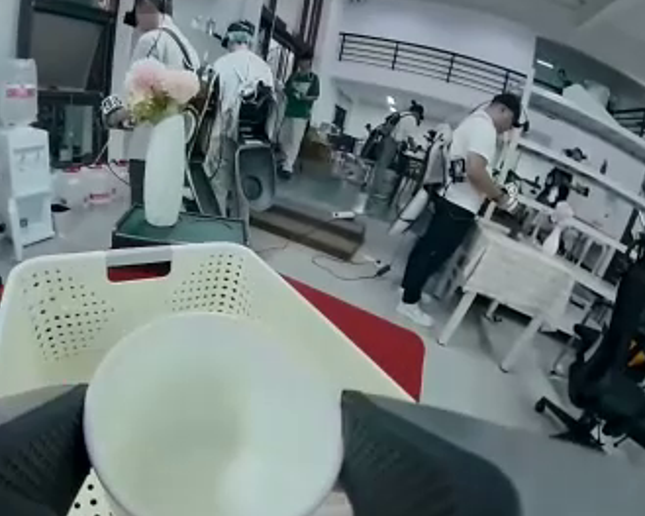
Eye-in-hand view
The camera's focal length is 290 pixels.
Operator: Depth comparison between the spot at (51, 18) and the white cup at (212, 426): which is farther?
[A] the spot at (51, 18)
[B] the white cup at (212, 426)
Robot: [A] the spot at (51, 18)
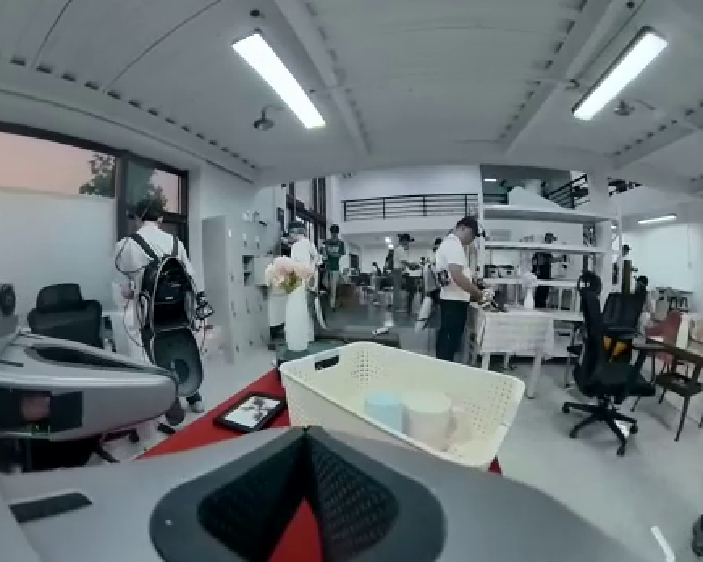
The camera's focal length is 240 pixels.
Operator: Depth comparison between the basket at (488, 401) and the blue cup at (385, 411): which is farther?
[A] the basket
[B] the blue cup
Robot: [A] the basket
